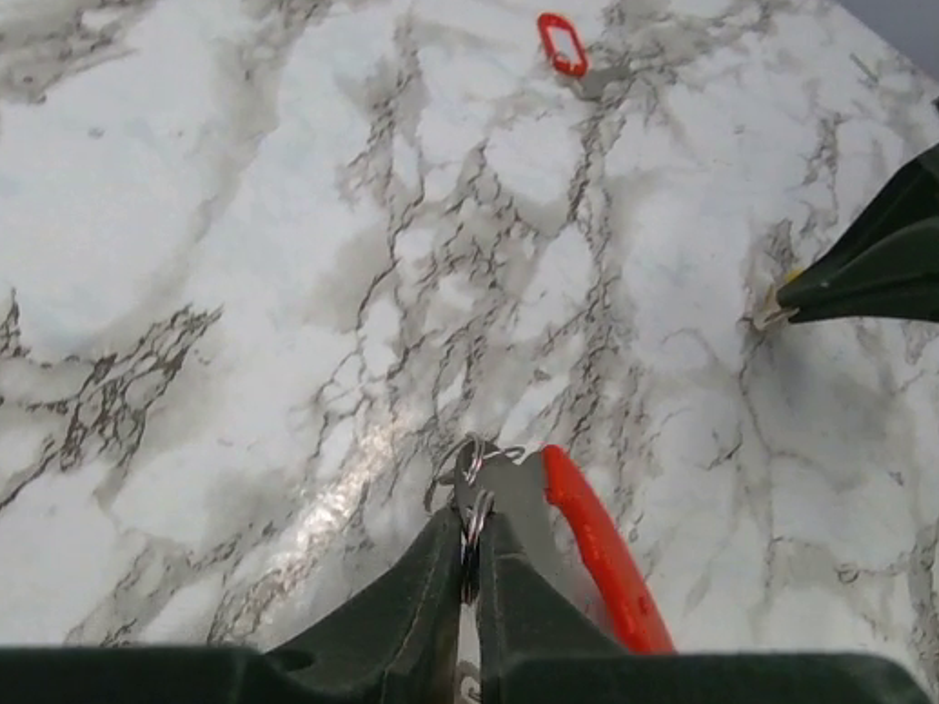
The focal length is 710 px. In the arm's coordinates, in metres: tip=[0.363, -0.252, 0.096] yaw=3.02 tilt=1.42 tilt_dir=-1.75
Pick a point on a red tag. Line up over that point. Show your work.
Red tag: at (560, 39)
Going straight down, the gripper lands at: (389, 625)
Offset right in the image: about 0.063 m
Offset up in the image: about 0.320 m
Image right, in the arm's axes = (cos(yaw), sin(yaw)) = (cos(3.02), sin(3.02)) = (-0.993, 0.121)
Image up, in the arm's axes = (-sin(yaw), cos(yaw)) = (-0.121, -0.993)
Move = offset right * image right + offset up * image up = 0.063 * (-0.993, 0.121) + 0.320 * (-0.121, -0.993) = (-0.101, -0.310) m
Target = tip + move = (0.363, -0.252) + (-0.101, -0.310) = (0.262, -0.562) m
Length of the move = sqrt((-0.101)^2 + (-0.310)^2) = 0.326 m
Lined up already (within 0.02 m)? 0.326 >= 0.02, so no
